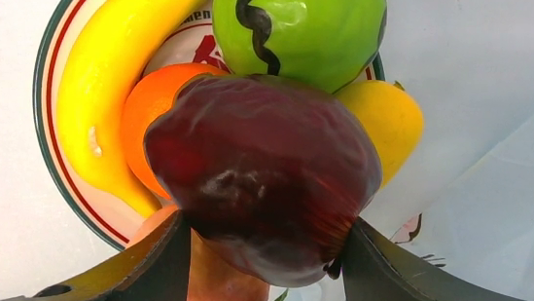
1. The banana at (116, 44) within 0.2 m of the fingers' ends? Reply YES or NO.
YES.
